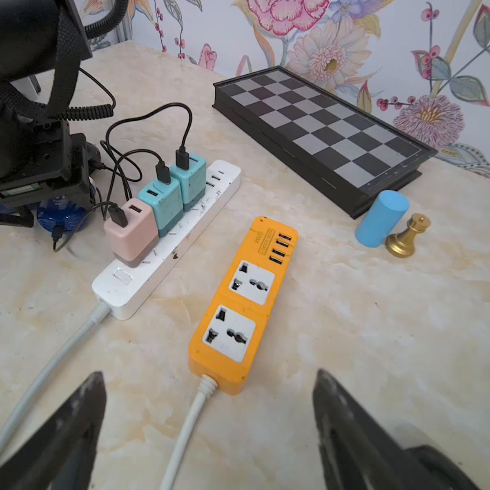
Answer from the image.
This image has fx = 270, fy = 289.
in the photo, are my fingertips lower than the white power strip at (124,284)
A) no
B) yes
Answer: B
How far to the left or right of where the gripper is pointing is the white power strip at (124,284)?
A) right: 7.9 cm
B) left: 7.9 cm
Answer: B
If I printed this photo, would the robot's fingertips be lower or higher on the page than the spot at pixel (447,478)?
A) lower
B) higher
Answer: B
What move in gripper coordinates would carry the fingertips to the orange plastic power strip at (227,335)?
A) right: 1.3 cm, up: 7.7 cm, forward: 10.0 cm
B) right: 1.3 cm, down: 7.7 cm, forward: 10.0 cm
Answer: B
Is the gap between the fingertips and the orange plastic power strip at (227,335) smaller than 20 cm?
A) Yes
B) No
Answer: A
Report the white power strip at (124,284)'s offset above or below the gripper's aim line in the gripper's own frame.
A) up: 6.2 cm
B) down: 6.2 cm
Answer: B
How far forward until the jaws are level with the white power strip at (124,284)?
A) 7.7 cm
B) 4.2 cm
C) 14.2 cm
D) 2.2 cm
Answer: C
